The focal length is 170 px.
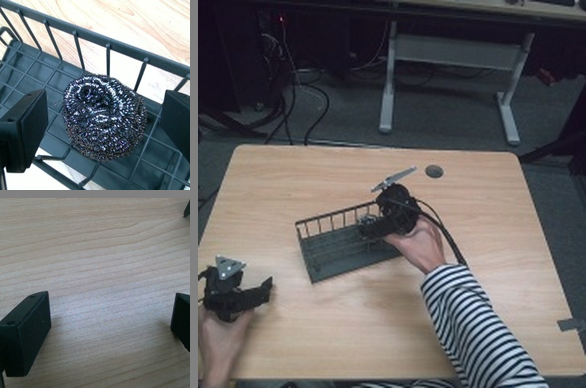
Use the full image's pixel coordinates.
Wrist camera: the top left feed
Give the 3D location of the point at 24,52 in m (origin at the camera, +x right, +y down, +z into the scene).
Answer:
(-0.083, -0.049, 0.198)

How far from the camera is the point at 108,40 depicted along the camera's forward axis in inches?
4.56

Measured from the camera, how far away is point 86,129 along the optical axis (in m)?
0.101

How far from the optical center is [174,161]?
156mm

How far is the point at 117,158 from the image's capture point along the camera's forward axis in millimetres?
165

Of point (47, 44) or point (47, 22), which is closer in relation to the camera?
point (47, 22)

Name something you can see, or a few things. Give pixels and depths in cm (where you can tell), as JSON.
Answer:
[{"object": "wire basket", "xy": [21, 66]}, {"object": "steel scourer", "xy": [103, 115], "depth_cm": 9.9}]

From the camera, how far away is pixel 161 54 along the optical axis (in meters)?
0.226

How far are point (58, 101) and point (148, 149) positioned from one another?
4.06 inches

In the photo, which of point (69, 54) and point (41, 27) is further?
point (41, 27)

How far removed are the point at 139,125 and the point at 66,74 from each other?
0.107 m

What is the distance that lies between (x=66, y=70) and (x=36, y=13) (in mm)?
72

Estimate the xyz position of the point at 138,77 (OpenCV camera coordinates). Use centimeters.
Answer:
(3.4, -1.3, 13.4)

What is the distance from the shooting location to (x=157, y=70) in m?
0.217

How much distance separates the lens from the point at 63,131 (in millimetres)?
179

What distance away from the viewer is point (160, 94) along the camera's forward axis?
20.6cm

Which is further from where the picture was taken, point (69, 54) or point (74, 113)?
point (69, 54)

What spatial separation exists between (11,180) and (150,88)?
0.621 ft
